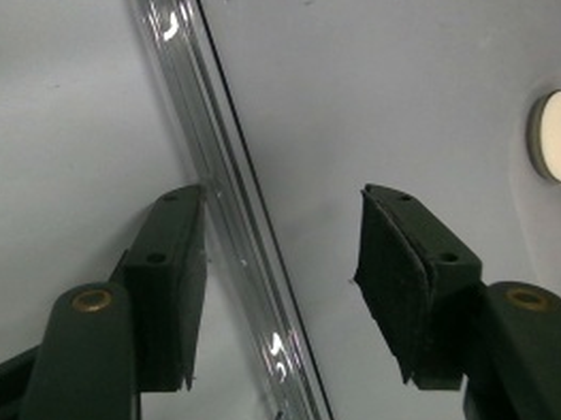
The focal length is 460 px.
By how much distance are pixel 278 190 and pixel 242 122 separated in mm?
20

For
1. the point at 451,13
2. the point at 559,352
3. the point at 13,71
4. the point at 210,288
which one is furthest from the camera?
the point at 451,13

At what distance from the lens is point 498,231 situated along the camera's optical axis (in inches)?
6.96

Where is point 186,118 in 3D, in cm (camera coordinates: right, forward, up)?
(-2.2, 10.4, 2.1)

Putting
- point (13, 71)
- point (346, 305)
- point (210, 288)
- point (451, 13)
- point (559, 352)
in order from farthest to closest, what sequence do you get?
1. point (451, 13)
2. point (346, 305)
3. point (210, 288)
4. point (13, 71)
5. point (559, 352)

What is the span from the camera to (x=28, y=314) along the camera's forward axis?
0.087m

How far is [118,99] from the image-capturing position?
95 millimetres

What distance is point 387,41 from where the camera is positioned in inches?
5.53

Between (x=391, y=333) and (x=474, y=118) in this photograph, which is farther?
(x=474, y=118)

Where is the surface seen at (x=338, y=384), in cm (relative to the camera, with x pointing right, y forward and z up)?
(1.6, 13.2, -4.9)

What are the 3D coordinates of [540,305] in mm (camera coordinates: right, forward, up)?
(36, 68, -13)

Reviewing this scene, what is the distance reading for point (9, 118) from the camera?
8.4 cm

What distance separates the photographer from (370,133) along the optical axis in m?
0.138

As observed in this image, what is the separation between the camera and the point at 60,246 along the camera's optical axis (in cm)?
9.0

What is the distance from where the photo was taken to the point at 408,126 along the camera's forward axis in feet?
0.483

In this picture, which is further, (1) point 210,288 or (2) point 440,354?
(1) point 210,288

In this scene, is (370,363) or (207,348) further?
(370,363)

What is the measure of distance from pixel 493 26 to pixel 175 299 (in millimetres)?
160

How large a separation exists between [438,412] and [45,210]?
0.444ft

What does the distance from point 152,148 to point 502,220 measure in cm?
13.5

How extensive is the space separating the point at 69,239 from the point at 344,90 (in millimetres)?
83

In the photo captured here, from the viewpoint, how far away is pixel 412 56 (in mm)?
147

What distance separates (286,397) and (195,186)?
2.41 inches
